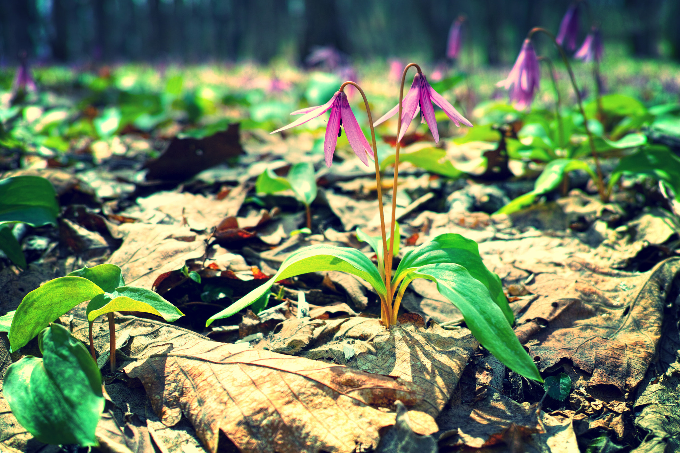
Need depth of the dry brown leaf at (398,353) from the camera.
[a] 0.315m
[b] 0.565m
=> a
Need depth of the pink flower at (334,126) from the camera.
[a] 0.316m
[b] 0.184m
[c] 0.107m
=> a
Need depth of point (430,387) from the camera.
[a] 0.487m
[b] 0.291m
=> b
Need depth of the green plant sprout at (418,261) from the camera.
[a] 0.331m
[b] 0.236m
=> a
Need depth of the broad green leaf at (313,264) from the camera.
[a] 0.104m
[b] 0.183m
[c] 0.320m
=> c
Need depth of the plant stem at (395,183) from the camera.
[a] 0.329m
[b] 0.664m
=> a
